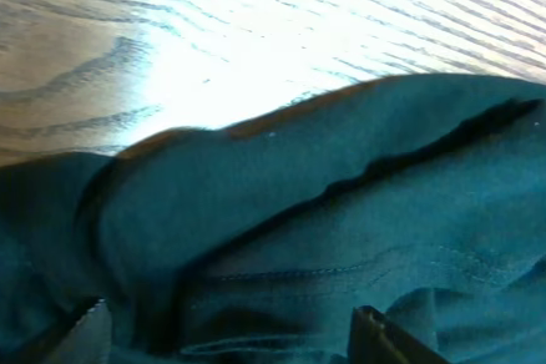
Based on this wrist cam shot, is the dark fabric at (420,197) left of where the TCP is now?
no
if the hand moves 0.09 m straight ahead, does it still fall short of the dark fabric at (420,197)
no
